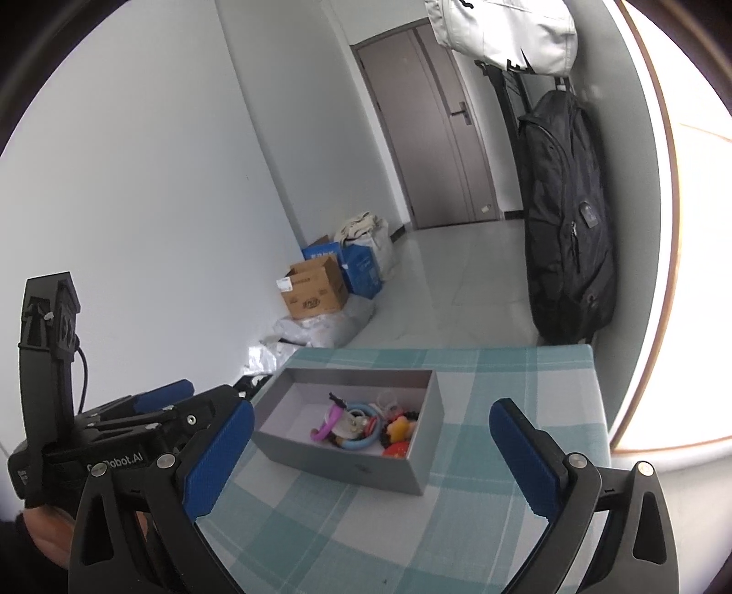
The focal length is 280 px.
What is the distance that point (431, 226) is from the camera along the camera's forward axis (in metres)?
2.536

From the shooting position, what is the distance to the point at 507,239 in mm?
1771

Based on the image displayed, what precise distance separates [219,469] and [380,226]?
66.23 inches

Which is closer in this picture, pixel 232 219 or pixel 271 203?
pixel 232 219

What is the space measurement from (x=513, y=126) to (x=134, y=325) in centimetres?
145.7

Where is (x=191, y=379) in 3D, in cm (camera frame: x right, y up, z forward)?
(-72.0, -24.8, 93.1)

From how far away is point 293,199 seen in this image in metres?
1.416

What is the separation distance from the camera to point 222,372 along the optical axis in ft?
3.466

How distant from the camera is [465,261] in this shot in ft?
5.381

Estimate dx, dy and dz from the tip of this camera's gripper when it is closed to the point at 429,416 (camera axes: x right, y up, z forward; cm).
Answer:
(4.6, -4.5, 9.1)

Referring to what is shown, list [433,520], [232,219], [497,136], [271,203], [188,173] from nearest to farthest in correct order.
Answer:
[433,520], [188,173], [232,219], [271,203], [497,136]

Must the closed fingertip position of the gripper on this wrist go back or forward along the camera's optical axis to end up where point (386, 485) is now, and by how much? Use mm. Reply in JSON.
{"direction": "forward", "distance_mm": 75}

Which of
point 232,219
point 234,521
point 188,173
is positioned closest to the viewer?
point 234,521

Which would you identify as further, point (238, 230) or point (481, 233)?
point (481, 233)

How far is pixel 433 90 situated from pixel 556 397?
252.2 centimetres

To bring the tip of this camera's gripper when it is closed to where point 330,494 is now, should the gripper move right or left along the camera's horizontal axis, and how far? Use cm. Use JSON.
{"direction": "left", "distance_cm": 4.1}

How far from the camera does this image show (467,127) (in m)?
1.844

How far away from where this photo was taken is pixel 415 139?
82.51 inches

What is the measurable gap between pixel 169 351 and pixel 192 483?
1.082 metres

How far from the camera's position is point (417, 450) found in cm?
19.1

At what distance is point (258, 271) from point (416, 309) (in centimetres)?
76.4

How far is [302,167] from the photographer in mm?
1456

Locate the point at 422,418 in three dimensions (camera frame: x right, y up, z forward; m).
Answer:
(0.037, -0.078, 0.205)

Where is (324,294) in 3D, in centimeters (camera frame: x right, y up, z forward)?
(-21.4, 10.1, 123.0)

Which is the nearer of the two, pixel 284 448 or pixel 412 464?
pixel 412 464

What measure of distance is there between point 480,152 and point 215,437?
8.250ft

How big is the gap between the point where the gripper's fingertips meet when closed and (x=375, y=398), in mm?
157
